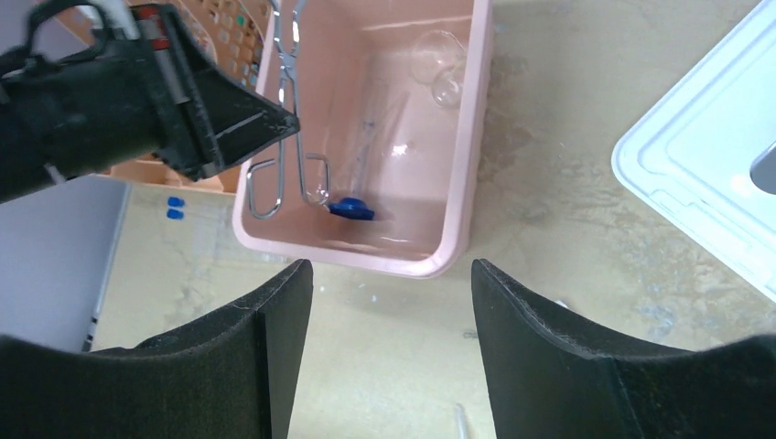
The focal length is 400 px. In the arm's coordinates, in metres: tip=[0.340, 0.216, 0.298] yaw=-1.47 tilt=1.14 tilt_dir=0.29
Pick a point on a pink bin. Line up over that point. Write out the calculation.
Pink bin: at (362, 34)
Spot straight below the gripper: (504, 293)
Error right in the picture ≈ -0.137 m
Error up in the picture ≈ 0.304 m
Picture right, in the arm's axes = (cos(yaw), sin(yaw)) = (cos(-1.47), sin(-1.47)) = (0.101, -0.995)
Picture up, in the arm's axes = (-sin(yaw), cos(yaw)) = (0.995, 0.101)
Move = error right * picture right + error up * picture up = -0.137 * (0.101, -0.995) + 0.304 * (0.995, 0.101) = (0.289, 0.167) m
New position = tip + move = (0.340, 0.216) + (0.289, 0.167) = (0.629, 0.383) m
Distance to move = sqrt(0.289^2 + 0.167^2) = 0.334 m
Lined up before the move (within 0.02 m)? 0.334 >= 0.02, so no
